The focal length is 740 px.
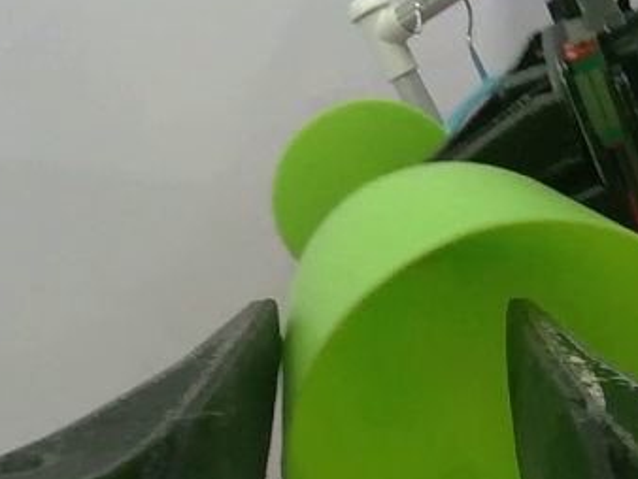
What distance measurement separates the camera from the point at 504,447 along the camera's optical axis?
0.508ft

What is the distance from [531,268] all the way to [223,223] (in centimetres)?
43.3

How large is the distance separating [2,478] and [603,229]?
9.9 cm

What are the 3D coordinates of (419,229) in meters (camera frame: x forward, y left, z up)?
(0.130, -0.018, 0.002)

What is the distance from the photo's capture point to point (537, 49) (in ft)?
0.901

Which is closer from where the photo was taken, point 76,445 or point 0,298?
point 76,445

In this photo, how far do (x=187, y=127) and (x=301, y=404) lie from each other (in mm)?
459

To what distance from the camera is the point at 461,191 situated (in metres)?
0.144

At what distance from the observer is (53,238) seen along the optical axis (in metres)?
0.537

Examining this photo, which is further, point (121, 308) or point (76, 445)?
point (121, 308)

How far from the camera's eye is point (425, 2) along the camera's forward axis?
1.580ft

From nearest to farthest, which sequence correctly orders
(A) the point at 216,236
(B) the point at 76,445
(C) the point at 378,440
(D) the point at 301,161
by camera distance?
(B) the point at 76,445 → (C) the point at 378,440 → (D) the point at 301,161 → (A) the point at 216,236

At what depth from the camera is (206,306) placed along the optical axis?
1.847 feet

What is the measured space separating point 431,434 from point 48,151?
449mm

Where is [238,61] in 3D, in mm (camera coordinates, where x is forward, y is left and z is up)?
(579, 61, 139)

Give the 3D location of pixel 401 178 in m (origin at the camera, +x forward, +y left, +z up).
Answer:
(0.167, -0.019, 0.014)

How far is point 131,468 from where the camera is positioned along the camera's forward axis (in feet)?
0.245

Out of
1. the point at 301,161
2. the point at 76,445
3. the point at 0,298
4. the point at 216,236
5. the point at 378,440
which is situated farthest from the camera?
the point at 216,236

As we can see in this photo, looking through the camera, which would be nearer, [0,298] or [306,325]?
[306,325]

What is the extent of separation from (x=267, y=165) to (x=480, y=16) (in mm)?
243

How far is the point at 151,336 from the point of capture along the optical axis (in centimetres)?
55.2

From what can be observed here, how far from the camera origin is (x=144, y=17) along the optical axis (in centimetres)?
55.9

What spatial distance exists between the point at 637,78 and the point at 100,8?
442 millimetres
